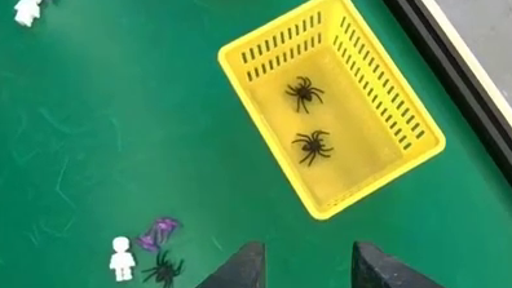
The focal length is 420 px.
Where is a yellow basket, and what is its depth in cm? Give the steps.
Position in the image: (396, 89)
Edge pixels: (281, 16), (383, 187)
Apparent size = sqrt((383 - 281)**2 + (187 - 16)**2) = 199 px
True size ~ 15.3 cm
Depth = focal length * true size / apparent size = 420 * 15.3 / 199 = 32.3 cm
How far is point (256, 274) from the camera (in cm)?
8.5
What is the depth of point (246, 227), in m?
0.350
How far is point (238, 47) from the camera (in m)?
0.321
